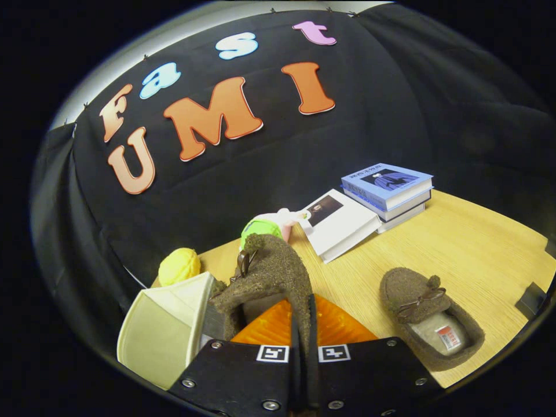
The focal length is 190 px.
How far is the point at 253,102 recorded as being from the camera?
610 mm

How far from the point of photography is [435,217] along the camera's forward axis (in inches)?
13.32

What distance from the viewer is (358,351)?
0.053m

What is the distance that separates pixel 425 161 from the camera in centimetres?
68.6

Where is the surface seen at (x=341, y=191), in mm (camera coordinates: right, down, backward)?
(259, -82, -740)

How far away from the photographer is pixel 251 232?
44.5cm

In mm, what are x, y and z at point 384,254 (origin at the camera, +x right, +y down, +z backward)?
(210, 106, -327)

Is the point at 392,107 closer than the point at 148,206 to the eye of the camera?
Yes

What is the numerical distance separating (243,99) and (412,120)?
745 millimetres

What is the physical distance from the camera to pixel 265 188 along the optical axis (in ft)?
2.380

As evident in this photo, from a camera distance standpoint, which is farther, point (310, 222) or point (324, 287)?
point (310, 222)

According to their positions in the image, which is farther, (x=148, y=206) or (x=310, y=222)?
(x=148, y=206)

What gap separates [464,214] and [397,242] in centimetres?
21.0

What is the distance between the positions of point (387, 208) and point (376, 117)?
555 millimetres

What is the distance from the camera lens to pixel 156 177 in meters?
0.688

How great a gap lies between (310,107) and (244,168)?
371mm

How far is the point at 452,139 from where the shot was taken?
531mm

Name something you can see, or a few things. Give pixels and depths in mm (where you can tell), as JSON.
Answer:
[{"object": "brown fuzzy shoe", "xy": [270, 275]}, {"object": "cream storage box", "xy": [166, 328]}, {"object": "yellow ball", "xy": [179, 265], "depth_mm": 490}, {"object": "white book", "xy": [339, 223], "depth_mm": 423}, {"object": "wooden table", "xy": [479, 255]}]
